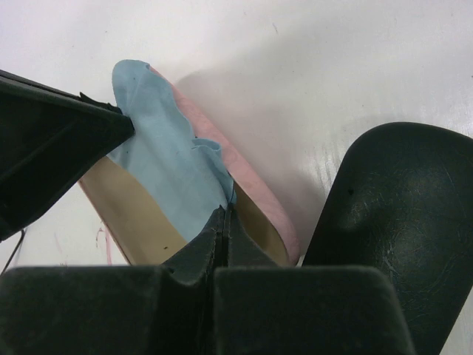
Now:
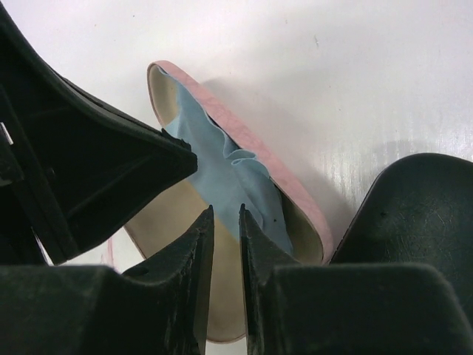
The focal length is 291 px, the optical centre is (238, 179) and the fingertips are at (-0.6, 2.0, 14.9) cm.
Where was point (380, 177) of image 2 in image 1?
[346, 153]
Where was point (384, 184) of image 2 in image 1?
[351, 159]
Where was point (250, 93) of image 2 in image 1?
[220, 88]
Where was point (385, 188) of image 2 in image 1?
[351, 164]
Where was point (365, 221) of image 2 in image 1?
[334, 201]
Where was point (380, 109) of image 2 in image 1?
[344, 86]
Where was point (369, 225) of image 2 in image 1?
[337, 204]
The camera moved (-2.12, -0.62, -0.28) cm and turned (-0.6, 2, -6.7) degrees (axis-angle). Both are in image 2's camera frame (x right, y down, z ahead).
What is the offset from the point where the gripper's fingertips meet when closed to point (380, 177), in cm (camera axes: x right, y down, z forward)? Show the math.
In image 1: (346, 153)
Lens distortion: small
Corrected for the turn = (346, 153) rotated by (0.6, -2, 6.7) degrees = (337, 162)
Shift in x = 337 - 380 = -43 px
Pixels from centre = 337 - 238 = 99 px
Depth = (focal length * move right - pixels from centre * move ahead) / shift = (291 * (-2.12) - 99 * (-0.28)) / (-43) = (-616.92 - (-27.72)) / (-43) = -589.2 / (-43) = 13.7 cm
Right of the camera = (x - centre x) * depth / focal length = (380 - 238) * 13.7 / 291 = 6.7 cm
Down from the camera = (y - centre y) * depth / focal length = (177 - 179) * 13.7 / 291 = -0.1 cm
From the fingertips = (right, down, depth) - fingertips = (6.7, -0.1, 13.7) - (-0.6, 2.0, 14.9) = (7.3, -2.1, -1.2) cm
Would the fingertips close on that exact spot? no
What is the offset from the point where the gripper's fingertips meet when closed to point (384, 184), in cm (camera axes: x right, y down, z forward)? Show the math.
In image 1: (351, 159)
Lens distortion: small
Corrected for the turn = (351, 159) rotated by (0.6, -2, 6.7) degrees = (341, 169)
Shift in x = 341 - 384 = -43 px
Pixels from centre = 341 - 238 = 103 px
Depth = (focal length * move right - pixels from centre * move ahead) / shift = (291 * (-2.12) - 103 * (-0.28)) / (-43) = (-616.92 - (-28.84)) / (-43) = -588.08 / (-43) = 13.7 cm
Right of the camera = (x - centre x) * depth / focal length = (384 - 238) * 13.7 / 291 = 6.9 cm
Down from the camera = (y - centre y) * depth / focal length = (184 - 179) * 13.7 / 291 = 0.2 cm
From the fingertips = (right, down, depth) - fingertips = (6.9, 0.2, 13.7) - (-0.6, 2.0, 14.9) = (7.5, -1.8, -1.2) cm
Would the fingertips close on that exact spot? no
